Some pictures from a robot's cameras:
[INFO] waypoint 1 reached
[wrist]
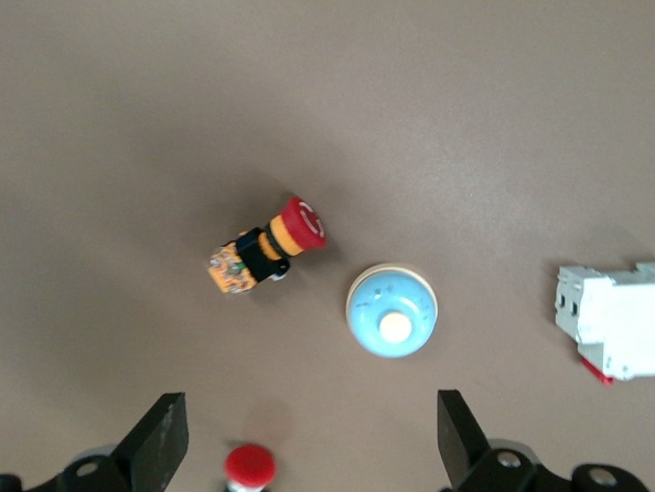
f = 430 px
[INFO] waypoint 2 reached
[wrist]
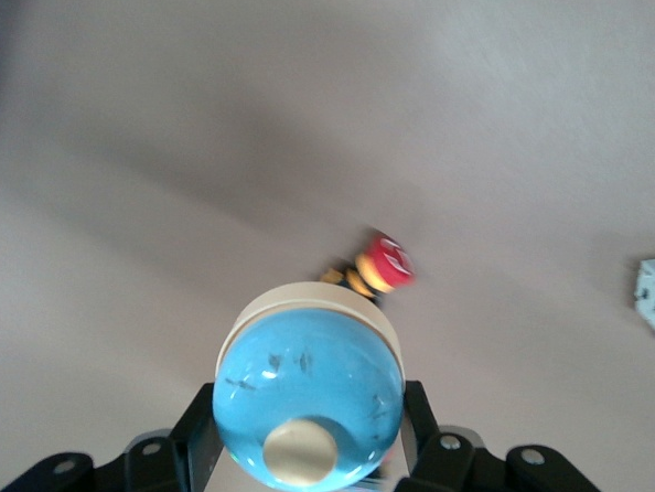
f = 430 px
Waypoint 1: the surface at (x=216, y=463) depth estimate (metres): 0.346
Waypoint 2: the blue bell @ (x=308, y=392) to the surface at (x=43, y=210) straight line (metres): 0.323
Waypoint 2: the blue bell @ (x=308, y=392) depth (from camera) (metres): 0.114
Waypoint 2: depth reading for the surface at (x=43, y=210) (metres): 0.341
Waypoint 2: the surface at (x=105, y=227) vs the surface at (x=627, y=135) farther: surface at (x=105, y=227)
